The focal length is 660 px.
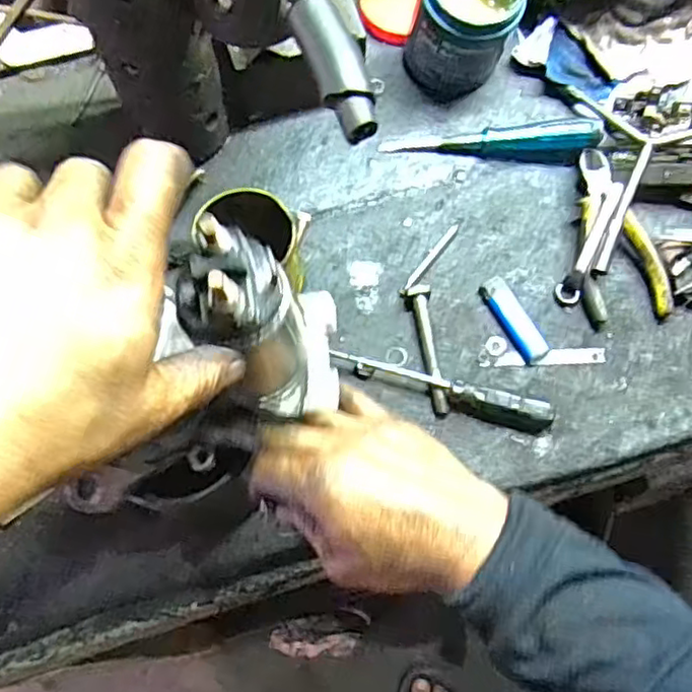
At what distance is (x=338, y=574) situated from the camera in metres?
0.361

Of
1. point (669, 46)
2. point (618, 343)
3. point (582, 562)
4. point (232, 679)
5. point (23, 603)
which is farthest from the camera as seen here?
point (232, 679)

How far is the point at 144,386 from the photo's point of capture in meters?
0.239

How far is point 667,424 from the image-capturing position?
0.529 meters

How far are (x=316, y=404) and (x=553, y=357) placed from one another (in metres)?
0.269

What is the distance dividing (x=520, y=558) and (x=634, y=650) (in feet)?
0.200

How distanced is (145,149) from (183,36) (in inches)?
11.92

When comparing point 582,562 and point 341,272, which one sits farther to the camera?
point 341,272

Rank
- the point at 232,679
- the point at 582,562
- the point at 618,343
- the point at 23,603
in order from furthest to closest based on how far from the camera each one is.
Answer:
the point at 232,679 → the point at 618,343 → the point at 23,603 → the point at 582,562

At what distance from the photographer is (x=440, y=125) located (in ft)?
2.054

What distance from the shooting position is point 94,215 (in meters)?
0.237

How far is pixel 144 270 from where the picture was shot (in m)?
0.235

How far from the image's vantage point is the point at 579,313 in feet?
1.842

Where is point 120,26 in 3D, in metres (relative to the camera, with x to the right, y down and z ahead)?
(-0.161, -0.228, 0.473)

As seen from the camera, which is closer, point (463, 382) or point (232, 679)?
point (463, 382)

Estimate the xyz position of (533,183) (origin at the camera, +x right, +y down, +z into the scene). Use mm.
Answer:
(169, -147, 601)

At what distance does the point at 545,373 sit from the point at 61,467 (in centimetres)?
42.8

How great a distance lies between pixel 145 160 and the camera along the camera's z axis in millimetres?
243

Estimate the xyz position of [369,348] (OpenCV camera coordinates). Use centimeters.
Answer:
(2.0, 0.2, 56.9)

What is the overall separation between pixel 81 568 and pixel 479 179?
18.47 inches

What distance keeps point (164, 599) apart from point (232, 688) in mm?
731

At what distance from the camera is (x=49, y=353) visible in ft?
0.694
